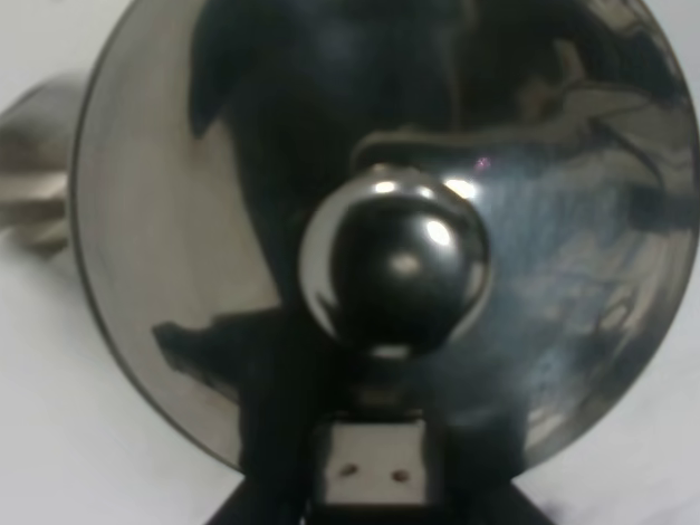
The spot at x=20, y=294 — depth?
I'd say 11.9 in.
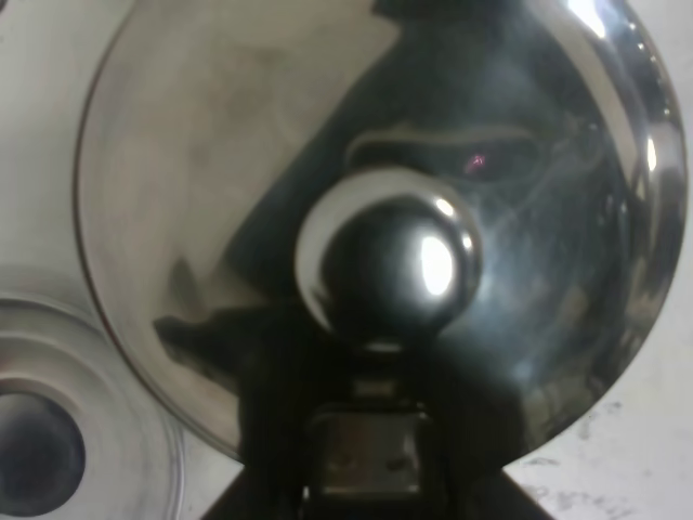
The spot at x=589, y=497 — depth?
I'd say 6.9 in.
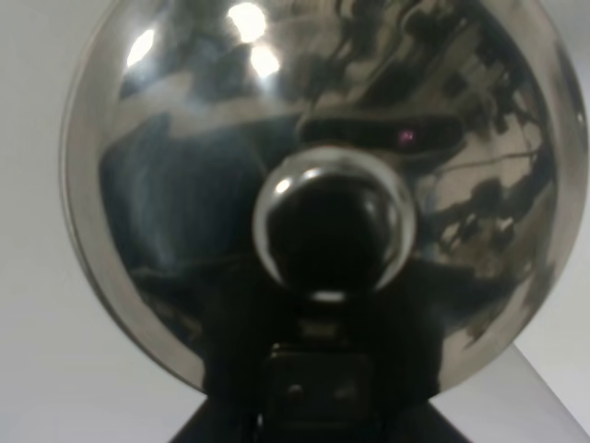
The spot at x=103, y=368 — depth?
I'd say 12.7 in.
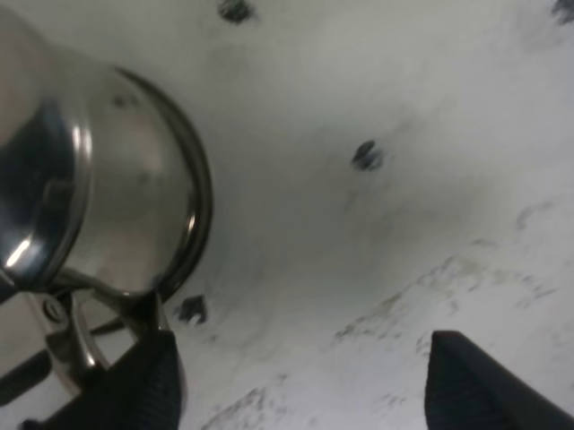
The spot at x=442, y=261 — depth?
I'd say 7.3 in.
